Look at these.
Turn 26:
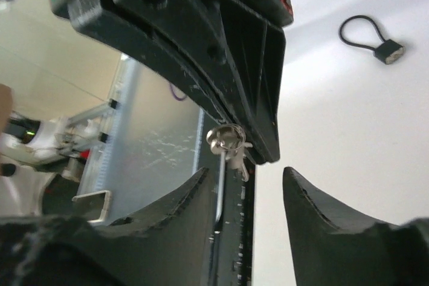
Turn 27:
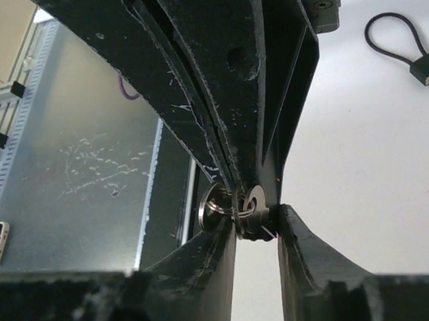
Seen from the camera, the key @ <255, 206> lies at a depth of 125 mm.
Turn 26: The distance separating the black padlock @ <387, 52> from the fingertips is 385 mm.
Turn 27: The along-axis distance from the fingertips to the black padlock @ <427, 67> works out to 287 mm.
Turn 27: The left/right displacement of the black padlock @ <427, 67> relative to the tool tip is 209 mm to the right.
